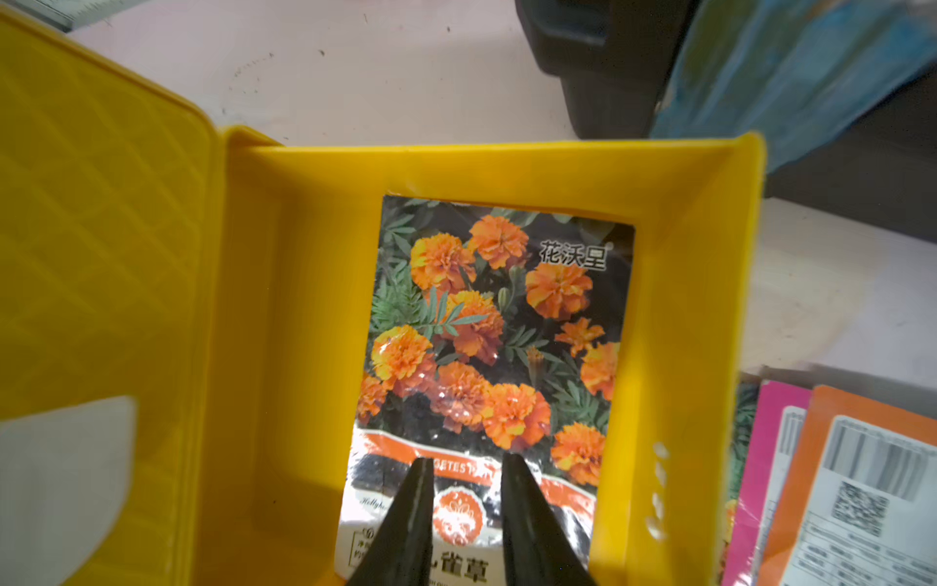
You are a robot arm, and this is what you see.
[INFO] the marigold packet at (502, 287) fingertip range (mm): 70
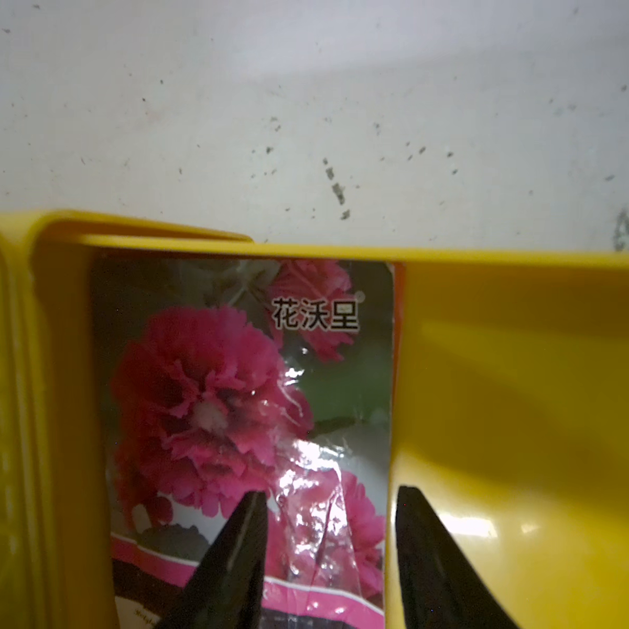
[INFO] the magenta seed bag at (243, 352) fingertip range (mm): 49
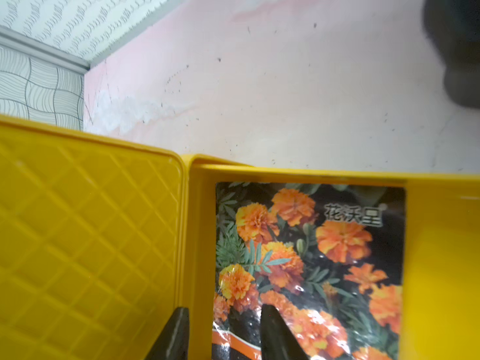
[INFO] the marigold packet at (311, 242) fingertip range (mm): 66
